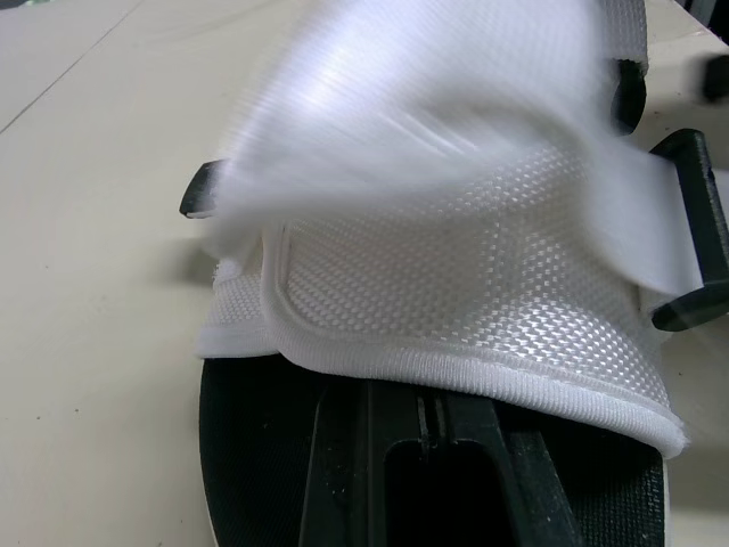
Work out how far the spot at (501, 333) is from the camera's viewpoint. Use centimetres. A rough figure will do. 6
Quick one: depth of the spot at (494, 413)? Use centimetres. A rough figure will do. 6
what is distance of the spot at (189, 248) to the camera
Use centimetres. A rough figure will do. 15
The spot at (89, 410) and the spot at (425, 380): which of them is farther from the lens? spot at (89, 410)
what's the real distance the spot at (425, 380) to the spot at (189, 248)
Use centimetres. A rough figure will do. 11
The spot at (191, 466) — depth? Use centimetres. A rough figure will do. 10
How far from the camera would you say the spot at (211, 402) is? Use centimetres. A rough figure will do. 10
